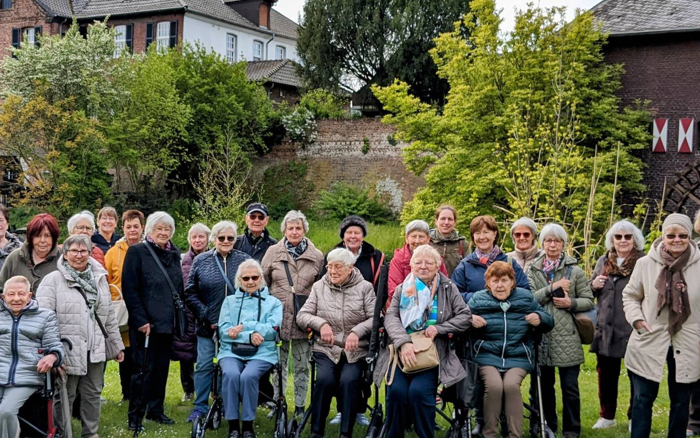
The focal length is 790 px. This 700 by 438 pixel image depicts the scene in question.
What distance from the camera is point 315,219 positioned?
95.2 ft

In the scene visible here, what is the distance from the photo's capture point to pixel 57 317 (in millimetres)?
5861

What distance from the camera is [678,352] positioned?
5.66m

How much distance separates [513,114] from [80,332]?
15.9m

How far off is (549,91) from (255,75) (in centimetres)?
1862

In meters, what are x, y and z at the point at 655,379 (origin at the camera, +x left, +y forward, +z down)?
(-2.19, 5.68, 1.15)

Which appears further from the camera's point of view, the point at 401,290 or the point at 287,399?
the point at 287,399

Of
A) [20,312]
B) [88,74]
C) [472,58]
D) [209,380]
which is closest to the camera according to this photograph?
[20,312]

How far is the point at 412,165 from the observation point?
2233 centimetres

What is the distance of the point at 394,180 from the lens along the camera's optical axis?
29.2 metres

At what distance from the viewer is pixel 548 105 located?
68.4 feet

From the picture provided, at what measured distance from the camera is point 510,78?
2092 centimetres

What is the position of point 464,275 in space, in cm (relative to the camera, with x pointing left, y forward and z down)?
(-93, 638, 45)

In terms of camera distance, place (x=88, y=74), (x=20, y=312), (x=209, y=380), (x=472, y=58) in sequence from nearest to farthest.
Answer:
(x=20, y=312)
(x=209, y=380)
(x=472, y=58)
(x=88, y=74)

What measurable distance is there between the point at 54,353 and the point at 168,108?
22.8 m

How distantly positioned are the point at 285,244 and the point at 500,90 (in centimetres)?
1547

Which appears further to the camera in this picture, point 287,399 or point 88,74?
point 88,74

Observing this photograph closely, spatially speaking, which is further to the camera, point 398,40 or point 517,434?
point 398,40

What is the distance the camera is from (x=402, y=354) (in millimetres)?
5746

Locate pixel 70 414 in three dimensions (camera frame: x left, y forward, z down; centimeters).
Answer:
(219, 612, 153)

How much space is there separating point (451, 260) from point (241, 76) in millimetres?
24078

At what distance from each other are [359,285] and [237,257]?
1.23 meters

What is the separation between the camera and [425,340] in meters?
5.75
